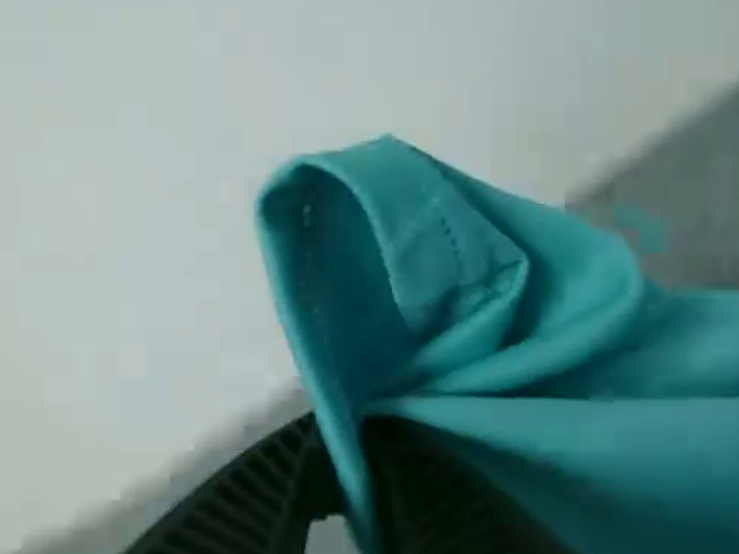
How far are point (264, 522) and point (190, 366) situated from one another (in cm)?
40.1

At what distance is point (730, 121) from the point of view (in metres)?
0.43

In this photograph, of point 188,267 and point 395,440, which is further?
point 188,267

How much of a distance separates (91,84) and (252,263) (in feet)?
0.45

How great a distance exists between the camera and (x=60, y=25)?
13.79 inches

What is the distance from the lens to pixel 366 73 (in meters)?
0.39

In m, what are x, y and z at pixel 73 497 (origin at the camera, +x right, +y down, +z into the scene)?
(-0.225, 0.168, 0.531)

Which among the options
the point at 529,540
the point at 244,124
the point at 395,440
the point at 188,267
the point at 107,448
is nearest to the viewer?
the point at 529,540

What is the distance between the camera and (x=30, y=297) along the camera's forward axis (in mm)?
428

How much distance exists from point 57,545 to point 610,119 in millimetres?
529

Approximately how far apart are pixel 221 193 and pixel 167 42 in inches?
3.46

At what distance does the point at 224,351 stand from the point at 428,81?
0.741 feet

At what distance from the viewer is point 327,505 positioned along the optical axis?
0.393 ft

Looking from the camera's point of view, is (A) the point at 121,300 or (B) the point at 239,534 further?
(A) the point at 121,300

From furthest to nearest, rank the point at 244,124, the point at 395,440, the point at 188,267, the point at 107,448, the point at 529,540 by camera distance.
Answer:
1. the point at 107,448
2. the point at 188,267
3. the point at 244,124
4. the point at 395,440
5. the point at 529,540

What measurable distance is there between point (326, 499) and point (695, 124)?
0.41 metres

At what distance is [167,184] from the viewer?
40.4cm

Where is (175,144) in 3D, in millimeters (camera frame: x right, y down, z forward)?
(-107, -73, 392)

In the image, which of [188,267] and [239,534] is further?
[188,267]

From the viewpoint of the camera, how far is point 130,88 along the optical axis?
372 millimetres

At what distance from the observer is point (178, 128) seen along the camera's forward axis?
388 millimetres

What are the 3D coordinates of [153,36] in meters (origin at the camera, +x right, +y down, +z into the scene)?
(-0.109, -0.121, 0.360)

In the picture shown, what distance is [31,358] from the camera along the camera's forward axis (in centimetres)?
45.3
